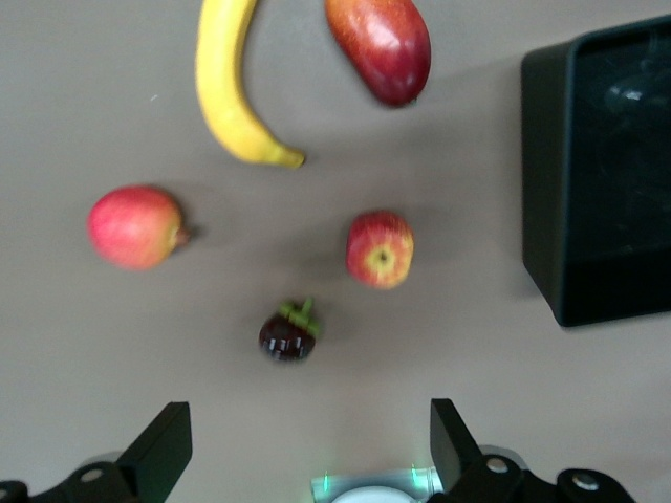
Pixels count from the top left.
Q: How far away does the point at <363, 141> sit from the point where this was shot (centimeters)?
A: Around 38.5 cm.
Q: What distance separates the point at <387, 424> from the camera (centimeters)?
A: Around 55.0 cm.
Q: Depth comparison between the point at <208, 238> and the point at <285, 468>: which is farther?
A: The point at <285, 468>.
